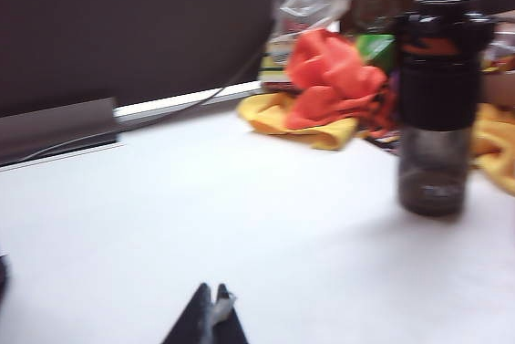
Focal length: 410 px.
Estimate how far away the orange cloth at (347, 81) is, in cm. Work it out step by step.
Physical size: about 14.4 cm
Opposite edges: (291, 78), (385, 83)
Size in the image = sqrt((385 - 291)^2 + (83 - 78)^2) = 94 px
Distance = focal length * physical size / size in the image = 410 * 14.4 / 94 = 62.8 cm
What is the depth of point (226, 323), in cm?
8.5
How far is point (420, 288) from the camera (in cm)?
33.7
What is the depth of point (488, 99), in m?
0.546
